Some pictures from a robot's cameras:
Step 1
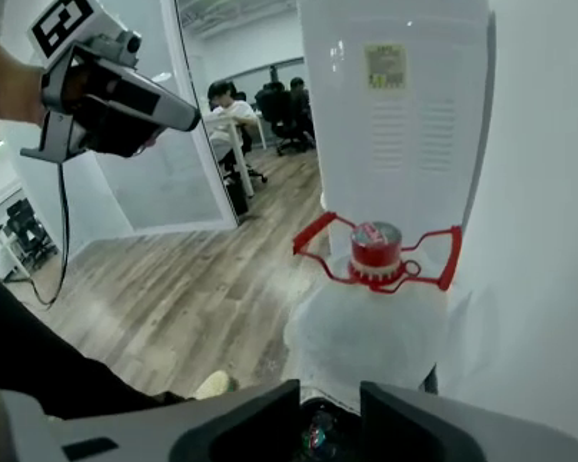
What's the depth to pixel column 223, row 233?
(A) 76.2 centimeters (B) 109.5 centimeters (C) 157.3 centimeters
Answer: C
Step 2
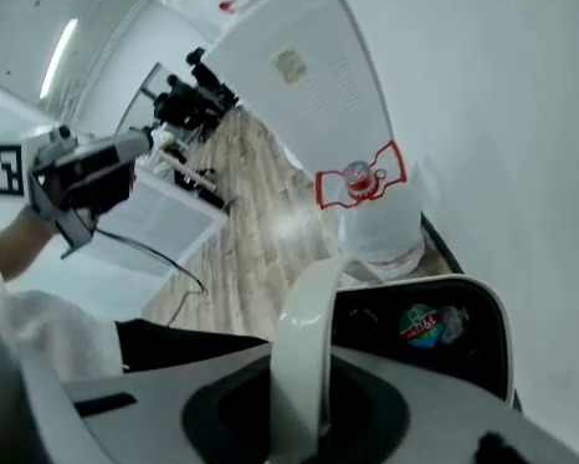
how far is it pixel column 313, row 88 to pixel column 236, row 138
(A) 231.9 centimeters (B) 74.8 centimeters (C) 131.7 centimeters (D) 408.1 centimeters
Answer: A
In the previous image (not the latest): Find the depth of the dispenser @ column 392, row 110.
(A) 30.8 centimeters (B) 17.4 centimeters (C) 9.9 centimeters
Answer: A
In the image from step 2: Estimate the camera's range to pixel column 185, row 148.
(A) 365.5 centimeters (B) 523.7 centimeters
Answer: A
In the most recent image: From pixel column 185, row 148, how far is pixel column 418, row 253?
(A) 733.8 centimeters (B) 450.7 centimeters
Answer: B
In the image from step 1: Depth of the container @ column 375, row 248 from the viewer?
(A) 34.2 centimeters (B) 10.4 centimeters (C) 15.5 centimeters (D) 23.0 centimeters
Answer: D
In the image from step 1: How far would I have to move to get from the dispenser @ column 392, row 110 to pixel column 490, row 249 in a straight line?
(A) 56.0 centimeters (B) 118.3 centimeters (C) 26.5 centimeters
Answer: C
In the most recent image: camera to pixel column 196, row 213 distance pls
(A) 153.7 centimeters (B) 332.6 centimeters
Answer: A
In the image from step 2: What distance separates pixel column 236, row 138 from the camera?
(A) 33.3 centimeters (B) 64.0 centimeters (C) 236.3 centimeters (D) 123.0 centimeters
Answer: C
